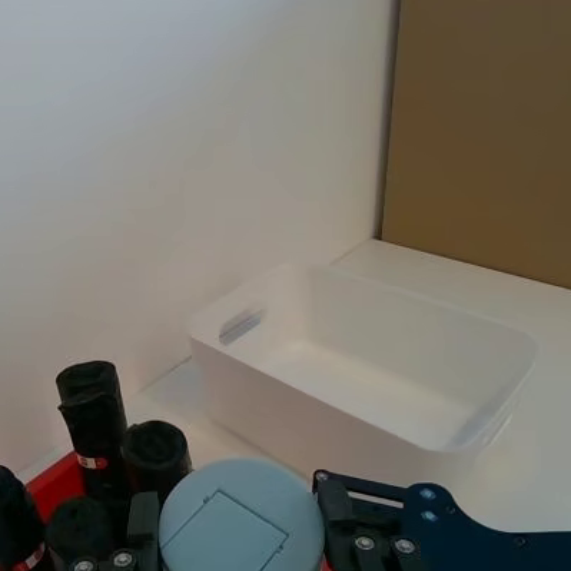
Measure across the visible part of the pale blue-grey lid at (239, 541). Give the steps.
Real size ≈ 4.8 cm
Endpoints: (160, 550), (324, 533)
Size in pixels = √((324 − 160)² + (550 − 533)²) = 165 px
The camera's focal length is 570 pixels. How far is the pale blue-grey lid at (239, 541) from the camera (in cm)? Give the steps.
Depth = focal length × real size / size in pixels = 570 × 4.8 / 165 = 16.6 cm
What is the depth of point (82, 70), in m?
0.472
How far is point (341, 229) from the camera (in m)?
0.868
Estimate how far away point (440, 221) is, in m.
0.824
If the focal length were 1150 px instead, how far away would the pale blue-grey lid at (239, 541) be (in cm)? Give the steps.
Depth = focal length × real size / size in pixels = 1150 × 4.8 / 165 = 33.5 cm
